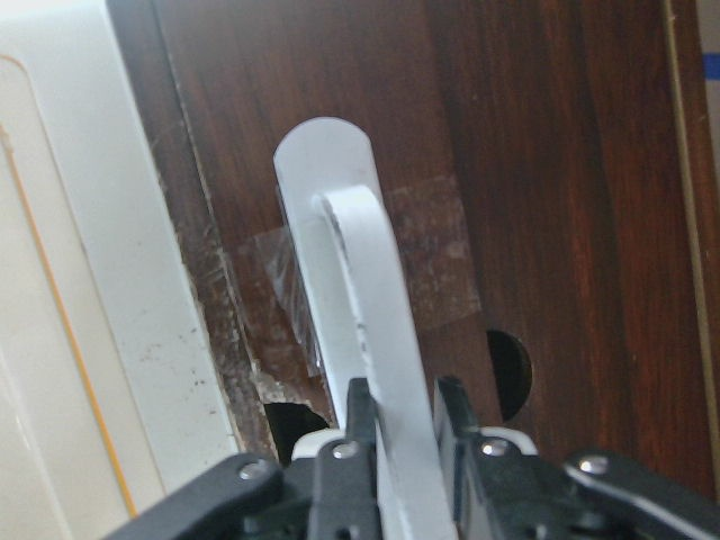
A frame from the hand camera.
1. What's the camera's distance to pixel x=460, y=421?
roughly 124 mm
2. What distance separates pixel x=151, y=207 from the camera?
roughly 169 mm
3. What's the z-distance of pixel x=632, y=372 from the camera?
roughly 214 mm
